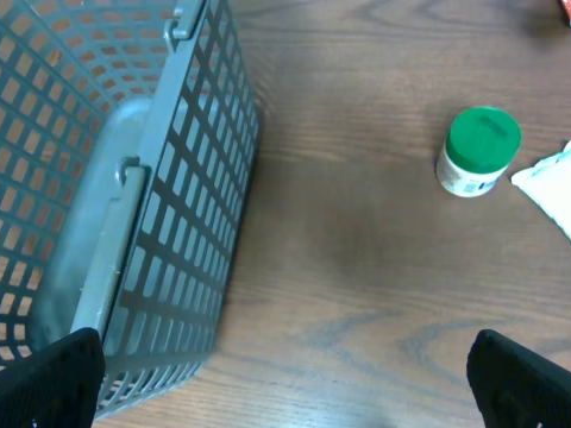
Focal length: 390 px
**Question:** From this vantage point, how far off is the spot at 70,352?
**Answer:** About 8.8 centimetres.

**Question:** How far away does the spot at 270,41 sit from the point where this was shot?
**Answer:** About 58.4 centimetres.

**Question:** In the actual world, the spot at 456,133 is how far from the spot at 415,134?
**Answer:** About 10.2 centimetres.

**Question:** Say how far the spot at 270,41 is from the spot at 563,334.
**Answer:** About 52.4 centimetres.

